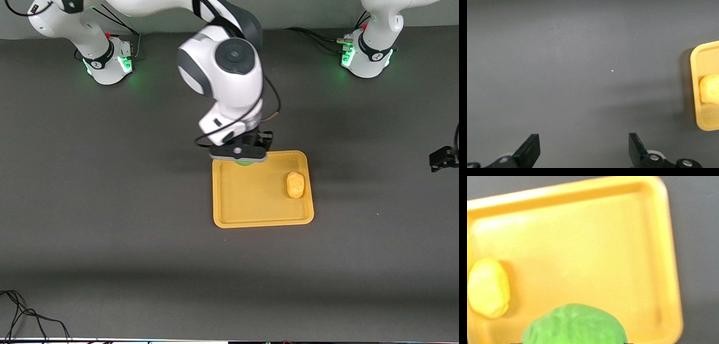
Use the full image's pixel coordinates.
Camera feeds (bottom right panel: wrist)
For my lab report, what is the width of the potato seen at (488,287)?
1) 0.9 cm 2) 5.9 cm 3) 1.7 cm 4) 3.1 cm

2)

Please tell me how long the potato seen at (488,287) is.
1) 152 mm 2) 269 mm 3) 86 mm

3)

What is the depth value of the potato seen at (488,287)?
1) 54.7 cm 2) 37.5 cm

2)

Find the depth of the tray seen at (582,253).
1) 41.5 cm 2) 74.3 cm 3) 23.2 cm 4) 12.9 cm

1)

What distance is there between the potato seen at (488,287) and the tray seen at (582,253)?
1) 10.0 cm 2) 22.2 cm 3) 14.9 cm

3)

